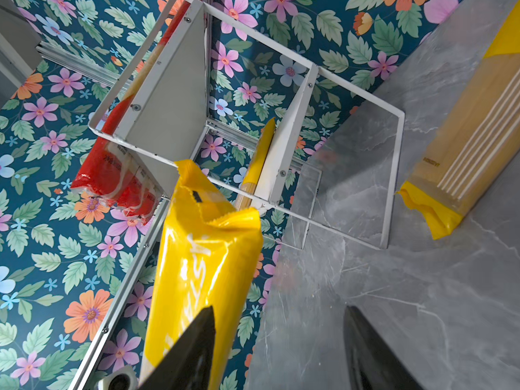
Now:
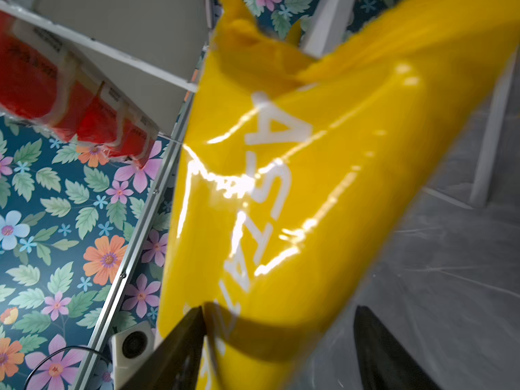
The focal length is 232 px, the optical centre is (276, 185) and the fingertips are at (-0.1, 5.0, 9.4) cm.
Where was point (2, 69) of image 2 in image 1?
[98, 169]
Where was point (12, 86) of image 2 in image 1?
[100, 177]
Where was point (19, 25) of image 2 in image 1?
[111, 144]
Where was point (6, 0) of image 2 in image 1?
[112, 135]
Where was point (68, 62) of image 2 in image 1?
[127, 159]
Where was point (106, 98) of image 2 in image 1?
[138, 176]
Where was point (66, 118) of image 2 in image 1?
[118, 192]
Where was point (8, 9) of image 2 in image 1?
[110, 139]
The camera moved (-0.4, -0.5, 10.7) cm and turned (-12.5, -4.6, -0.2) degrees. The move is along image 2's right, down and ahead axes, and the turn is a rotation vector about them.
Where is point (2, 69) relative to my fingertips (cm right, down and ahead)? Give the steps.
Match in image 1: (98, 169)
Lens distortion: small
With the camera's turn undone = (98, 169) rotated by (12.5, 4.6, 0.2) degrees = (120, 118)
Shift in x = 120 - 2 = 118 px
Pixels from centre = 120 - 276 = -156 px
Depth = (focal length × move right - pixels from centre × move ahead) / shift = (232 × (-0.4) - (-156) × 10.7) / 118 = (-92.8 - (-1669.2)) / 118 = 1576.4 / 118 = 13.4 cm
Right of the camera ≈ -16.0 cm
Down from the camera ≈ -6.3 cm
From the fingertips = (right, down, depth) - fingertips = (-16.0, -6.3, 13.4) - (-0.1, 5.0, 9.4) = (-15.9, -11.3, 4.0) cm
Between the fingers? no
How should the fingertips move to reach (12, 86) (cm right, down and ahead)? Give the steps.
Match in image 1: (100, 177)
Lens distortion: small
With the camera's turn undone = (100, 177) rotated by (12.5, 4.6, 0.2) degrees = (123, 126)
Shift in x = 123 - 12 = 111 px
Pixels from centre = 123 - 276 = -153 px
Depth = (focal length × move right - pixels from centre × move ahead) / shift = (232 × (-0.4) - (-153) × 10.7) / 111 = (-92.8 - (-1637.1)) / 111 = 1544.3 / 111 = 13.9 cm
Right of the camera ≈ -16.0 cm
Down from the camera ≈ -5.6 cm
From the fingertips = (right, down, depth) - fingertips = (-16.0, -5.6, 13.9) - (-0.1, 5.0, 9.4) = (-15.9, -10.6, 4.5) cm
Between the fingers? no
